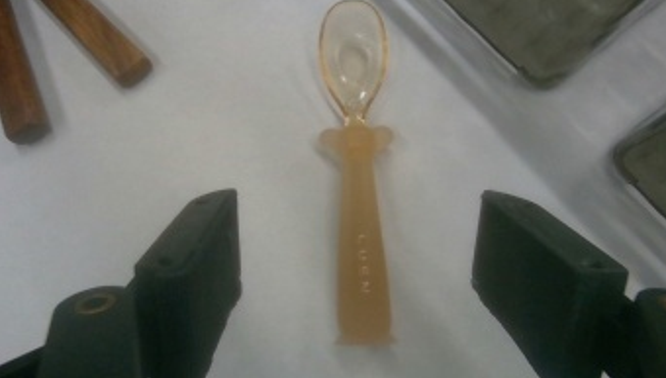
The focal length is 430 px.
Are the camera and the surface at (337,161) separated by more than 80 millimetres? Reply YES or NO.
YES
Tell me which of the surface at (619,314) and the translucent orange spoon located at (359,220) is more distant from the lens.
the translucent orange spoon located at (359,220)
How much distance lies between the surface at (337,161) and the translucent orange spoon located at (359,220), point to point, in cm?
3.1 centimetres
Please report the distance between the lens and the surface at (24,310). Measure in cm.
15.5 centimetres
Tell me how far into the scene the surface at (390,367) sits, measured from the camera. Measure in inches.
5.9 inches
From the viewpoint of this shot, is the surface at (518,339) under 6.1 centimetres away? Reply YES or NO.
NO
